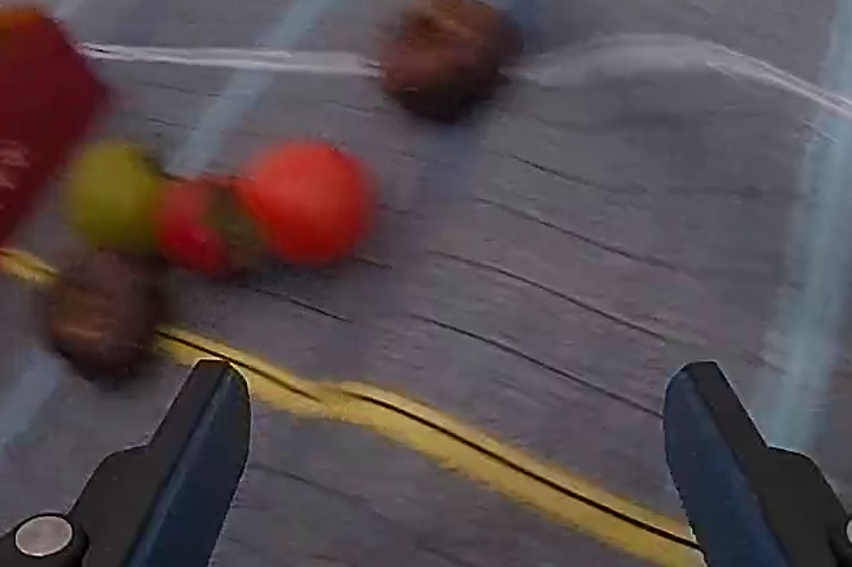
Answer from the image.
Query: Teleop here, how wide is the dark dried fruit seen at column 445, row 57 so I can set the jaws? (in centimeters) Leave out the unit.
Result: 3.4
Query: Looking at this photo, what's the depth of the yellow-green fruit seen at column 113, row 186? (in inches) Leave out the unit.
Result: 8.5
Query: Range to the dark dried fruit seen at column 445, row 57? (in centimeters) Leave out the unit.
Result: 21.5
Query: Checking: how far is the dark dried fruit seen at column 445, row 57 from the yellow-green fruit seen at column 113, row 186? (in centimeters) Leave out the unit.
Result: 10.1
